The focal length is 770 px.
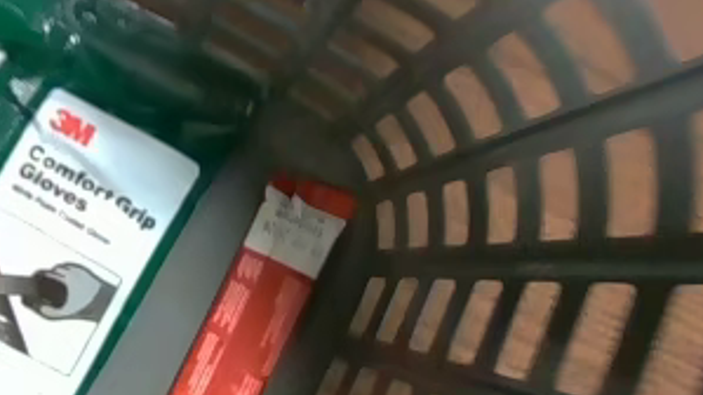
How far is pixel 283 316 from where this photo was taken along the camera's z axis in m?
0.278

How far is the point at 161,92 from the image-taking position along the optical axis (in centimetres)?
27.0

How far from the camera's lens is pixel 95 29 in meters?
0.261

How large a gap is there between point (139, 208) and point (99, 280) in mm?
30

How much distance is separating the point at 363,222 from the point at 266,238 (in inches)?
1.39

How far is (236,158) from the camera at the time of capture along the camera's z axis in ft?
0.922

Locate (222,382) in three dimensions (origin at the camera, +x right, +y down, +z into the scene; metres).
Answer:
(-0.047, 0.066, 0.272)

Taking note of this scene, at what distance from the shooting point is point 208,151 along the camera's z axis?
0.907ft

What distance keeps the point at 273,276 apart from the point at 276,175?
0.037m

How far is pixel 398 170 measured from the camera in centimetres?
25.9

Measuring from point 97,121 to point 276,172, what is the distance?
6.8 cm

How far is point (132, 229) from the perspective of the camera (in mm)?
267

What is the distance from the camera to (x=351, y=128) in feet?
0.881

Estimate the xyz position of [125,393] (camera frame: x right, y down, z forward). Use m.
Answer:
(-0.080, 0.069, 0.261)

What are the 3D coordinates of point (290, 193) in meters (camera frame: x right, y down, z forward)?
(-0.023, -0.001, 0.284)

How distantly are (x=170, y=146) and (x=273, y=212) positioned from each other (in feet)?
0.148

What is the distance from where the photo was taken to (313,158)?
11.24 inches
